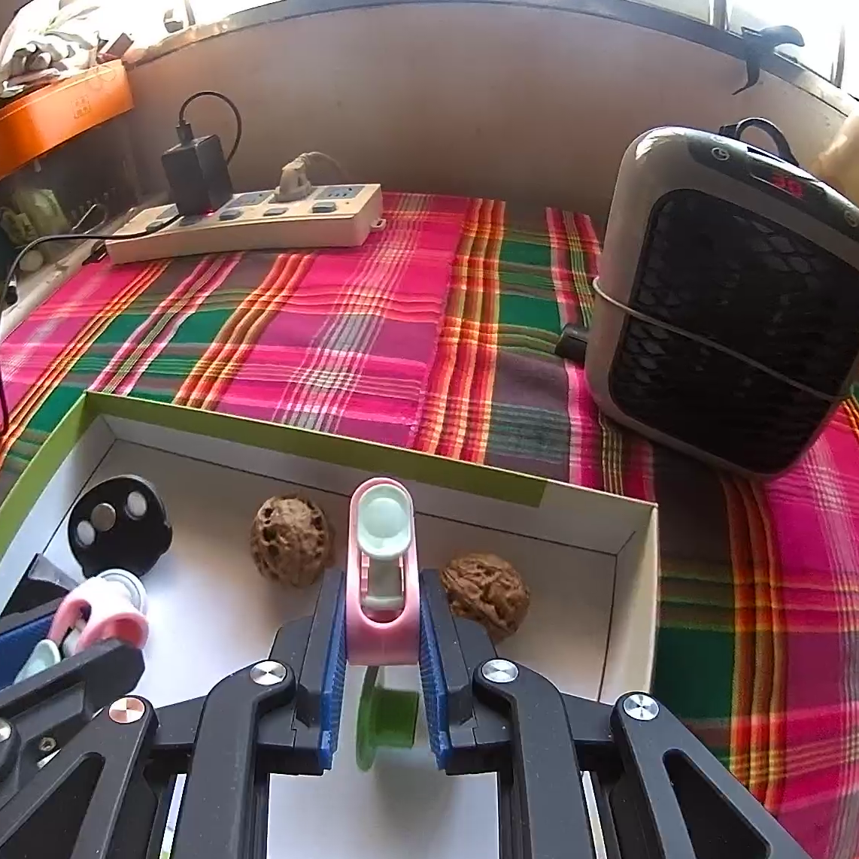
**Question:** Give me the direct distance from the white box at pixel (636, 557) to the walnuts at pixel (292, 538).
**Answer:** That's roughly 11.0 cm.

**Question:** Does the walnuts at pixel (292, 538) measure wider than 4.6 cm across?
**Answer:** No

